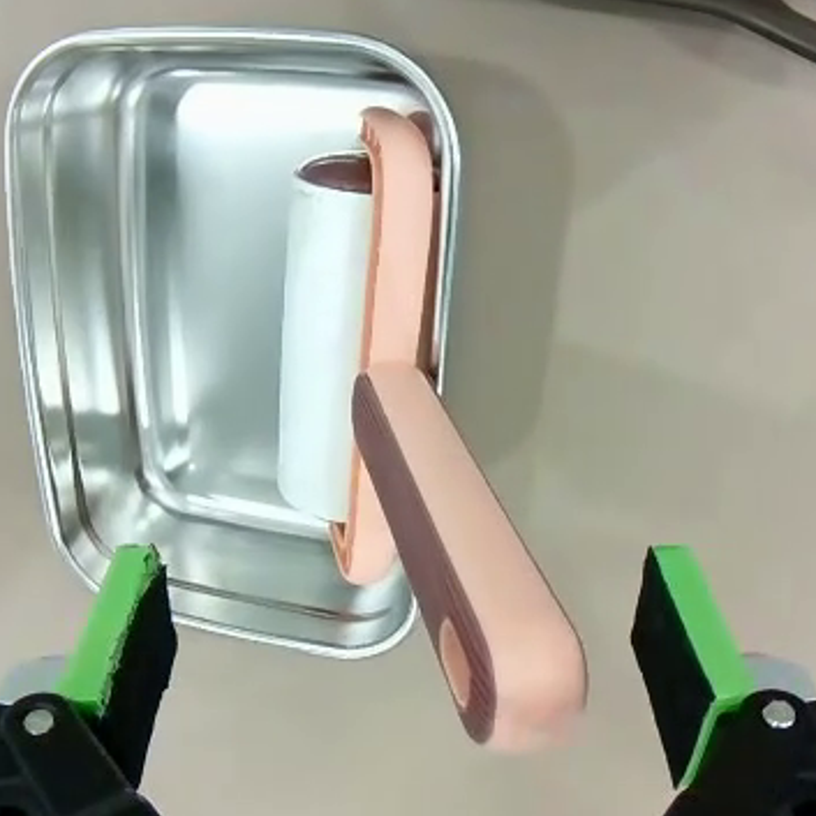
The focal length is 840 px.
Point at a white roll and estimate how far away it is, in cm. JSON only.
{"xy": [331, 218], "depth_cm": 21.2}
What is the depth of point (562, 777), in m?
0.33
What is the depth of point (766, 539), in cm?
27.4
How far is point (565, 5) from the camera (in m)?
0.23
